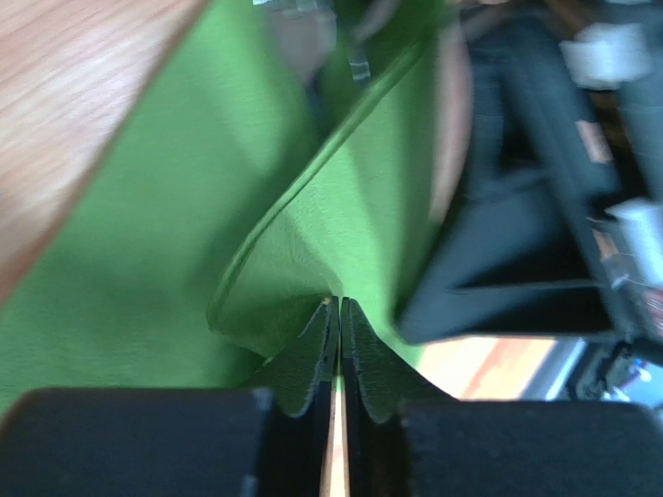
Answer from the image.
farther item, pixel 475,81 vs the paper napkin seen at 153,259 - the paper napkin seen at 153,259
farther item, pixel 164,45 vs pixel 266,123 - pixel 266,123
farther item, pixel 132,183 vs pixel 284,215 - pixel 284,215
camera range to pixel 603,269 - 117 mm
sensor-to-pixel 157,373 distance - 132 mm
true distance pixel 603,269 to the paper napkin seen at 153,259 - 122 mm
